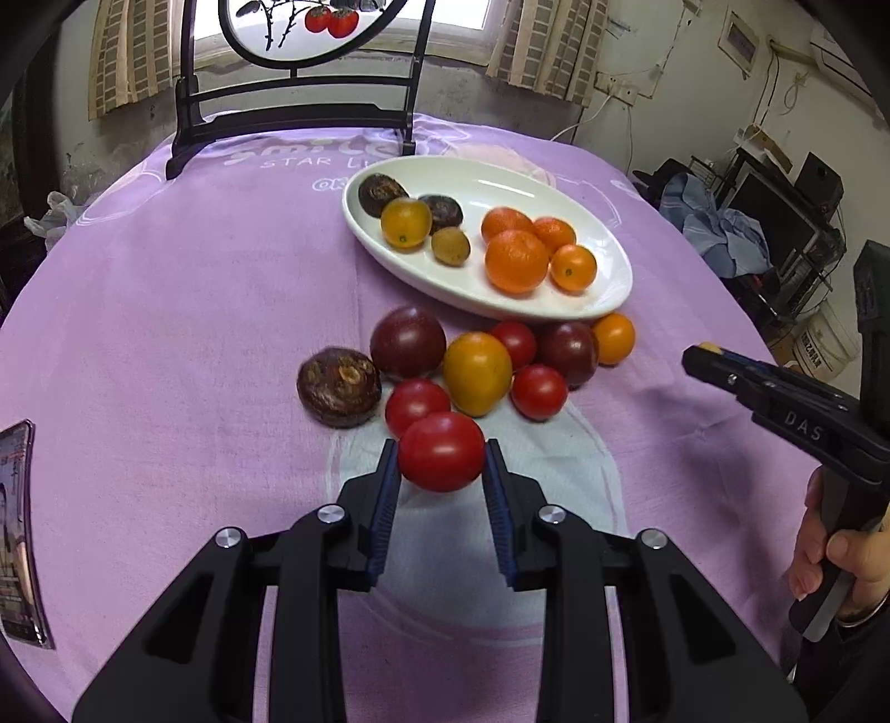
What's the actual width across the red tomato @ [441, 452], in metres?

0.030 metres.

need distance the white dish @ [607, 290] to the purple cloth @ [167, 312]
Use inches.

13.3 inches.

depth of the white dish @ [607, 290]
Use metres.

0.254 metres.

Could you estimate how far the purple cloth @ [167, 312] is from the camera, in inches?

7.1 inches.

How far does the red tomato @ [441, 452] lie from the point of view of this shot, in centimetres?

11.0 centimetres.

